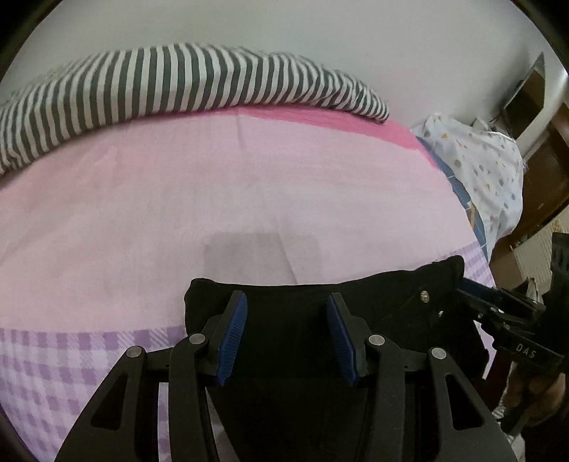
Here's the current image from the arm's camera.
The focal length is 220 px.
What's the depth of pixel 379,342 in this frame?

Roughly 7.5cm

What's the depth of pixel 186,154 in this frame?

Roughly 18.4cm

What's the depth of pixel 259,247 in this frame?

Roughly 16.4cm

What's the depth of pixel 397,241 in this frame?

Roughly 22.1cm

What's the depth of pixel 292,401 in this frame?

Roughly 12.0cm

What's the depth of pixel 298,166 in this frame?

Roughly 22.3cm

